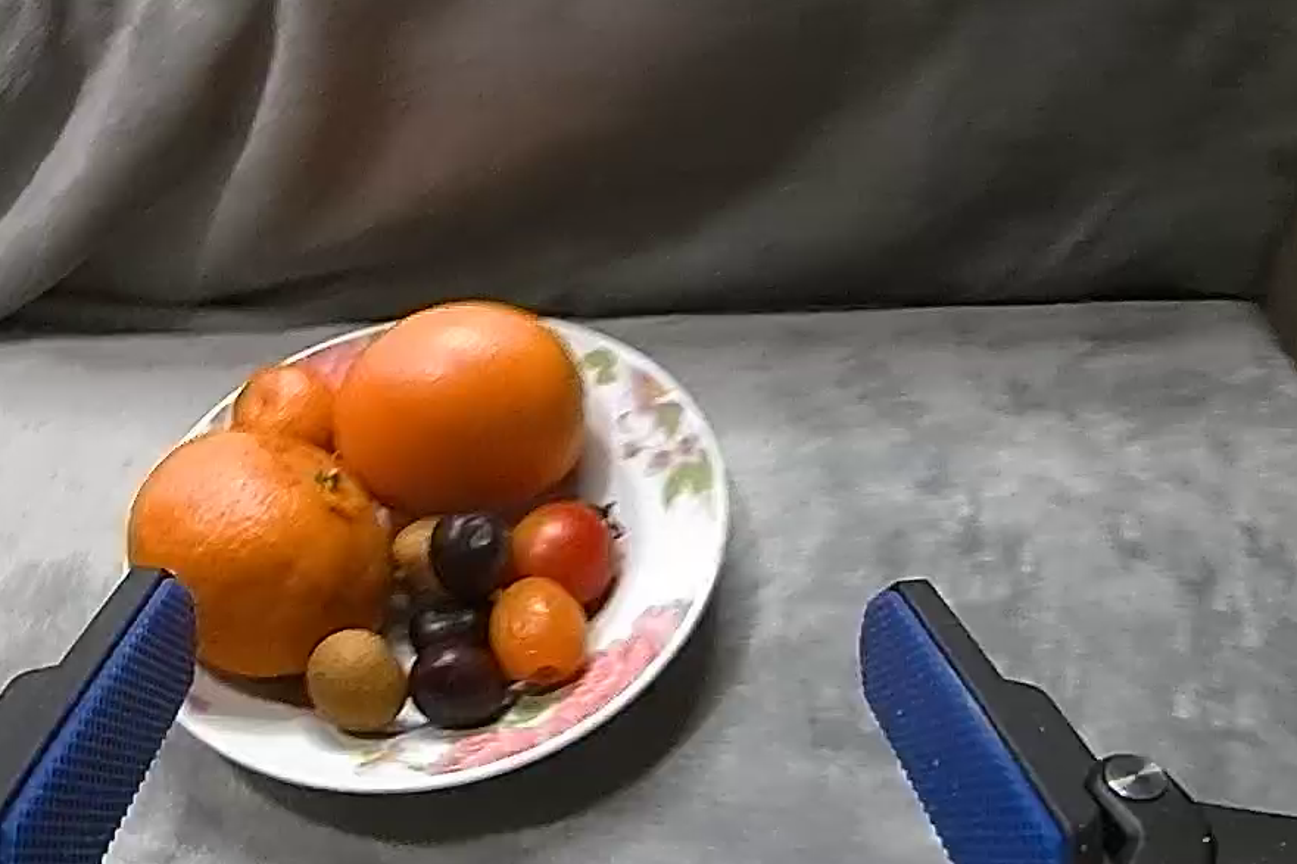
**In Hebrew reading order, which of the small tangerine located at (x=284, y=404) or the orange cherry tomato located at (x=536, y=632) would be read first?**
the orange cherry tomato

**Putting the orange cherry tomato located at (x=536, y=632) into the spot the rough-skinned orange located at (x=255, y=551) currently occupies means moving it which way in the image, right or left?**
left

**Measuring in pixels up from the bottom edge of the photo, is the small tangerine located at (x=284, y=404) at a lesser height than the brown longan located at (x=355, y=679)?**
no

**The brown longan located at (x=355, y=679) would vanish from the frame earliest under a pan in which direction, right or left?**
right

